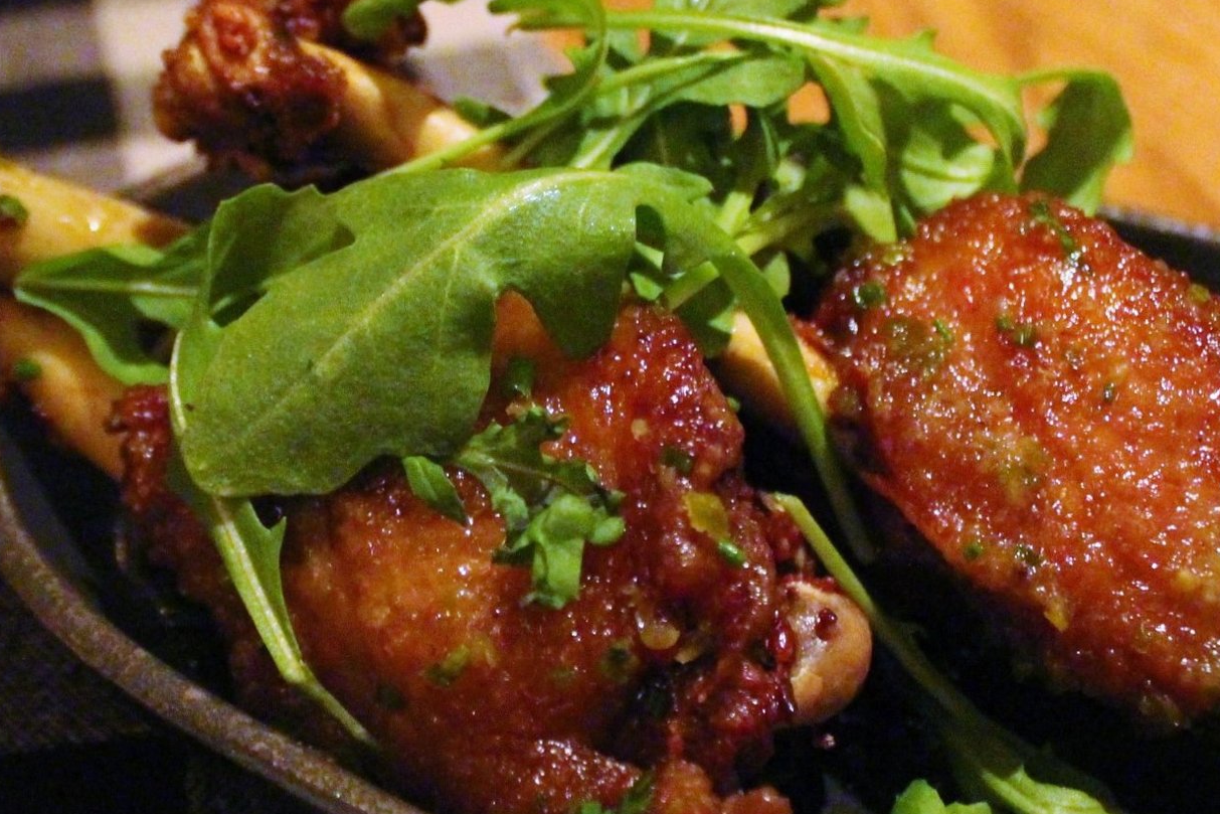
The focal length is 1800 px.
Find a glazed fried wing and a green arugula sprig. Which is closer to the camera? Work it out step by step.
Glazed fried wing: at (359, 555), depth ≈ 13.8 cm
Green arugula sprig: at (761, 68), depth ≈ 16.7 cm
Depths: 13.8 < 16.7
Answer: glazed fried wing
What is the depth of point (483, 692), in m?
0.133
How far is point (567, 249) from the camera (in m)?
0.141
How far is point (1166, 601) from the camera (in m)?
0.135
